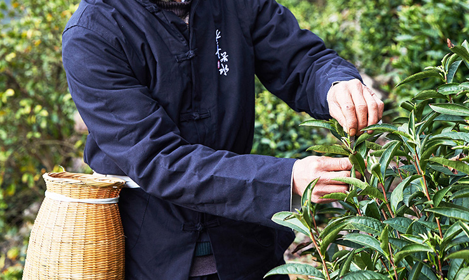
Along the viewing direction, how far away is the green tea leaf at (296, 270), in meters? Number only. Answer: 1.12
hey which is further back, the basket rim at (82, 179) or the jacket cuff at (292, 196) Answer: basket rim
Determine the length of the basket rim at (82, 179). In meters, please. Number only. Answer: 0.19
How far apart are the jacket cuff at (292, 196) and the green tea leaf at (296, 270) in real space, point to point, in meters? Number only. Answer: 0.23
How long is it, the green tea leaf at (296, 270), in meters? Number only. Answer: 0.09
